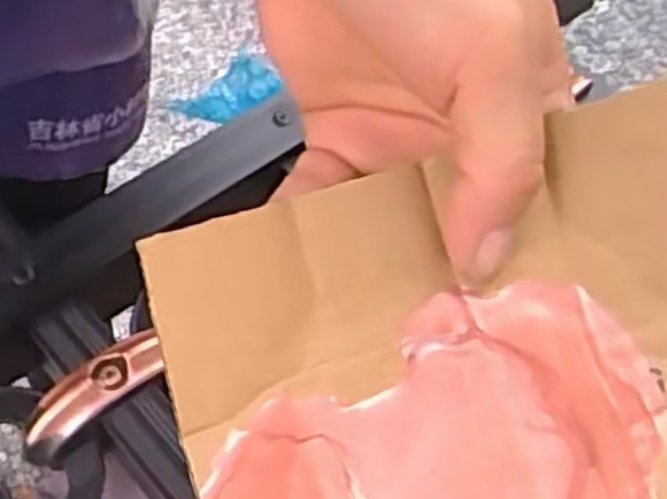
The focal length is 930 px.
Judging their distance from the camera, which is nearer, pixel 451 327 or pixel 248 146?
pixel 451 327

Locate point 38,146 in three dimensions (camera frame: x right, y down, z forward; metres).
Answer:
(-0.182, -0.063, 0.572)

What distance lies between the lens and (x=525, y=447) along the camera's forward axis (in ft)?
0.830

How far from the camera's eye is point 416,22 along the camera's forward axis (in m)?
0.227

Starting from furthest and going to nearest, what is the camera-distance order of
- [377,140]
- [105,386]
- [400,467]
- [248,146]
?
[248,146] > [105,386] > [377,140] > [400,467]

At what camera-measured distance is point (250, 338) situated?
243 mm

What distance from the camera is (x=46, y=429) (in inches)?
13.15

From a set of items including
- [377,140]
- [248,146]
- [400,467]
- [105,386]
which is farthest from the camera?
[248,146]

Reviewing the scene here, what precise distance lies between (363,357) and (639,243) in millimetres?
80

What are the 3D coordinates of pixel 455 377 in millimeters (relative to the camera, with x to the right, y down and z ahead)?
(33, 35, 255)

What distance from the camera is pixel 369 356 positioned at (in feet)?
0.827

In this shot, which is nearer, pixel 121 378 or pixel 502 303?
pixel 502 303

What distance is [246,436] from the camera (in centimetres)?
23.9

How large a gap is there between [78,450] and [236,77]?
0.204 metres

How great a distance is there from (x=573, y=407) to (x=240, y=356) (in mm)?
91

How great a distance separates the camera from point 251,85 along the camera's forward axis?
45.8cm

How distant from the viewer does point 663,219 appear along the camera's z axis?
0.834 feet

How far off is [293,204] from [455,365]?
0.205 ft

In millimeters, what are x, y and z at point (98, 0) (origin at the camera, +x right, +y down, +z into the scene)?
(-127, -132, 508)

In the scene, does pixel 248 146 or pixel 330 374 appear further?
pixel 248 146

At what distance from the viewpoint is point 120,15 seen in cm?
52.4

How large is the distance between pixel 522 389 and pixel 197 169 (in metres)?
0.217

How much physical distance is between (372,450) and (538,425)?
1.81 inches
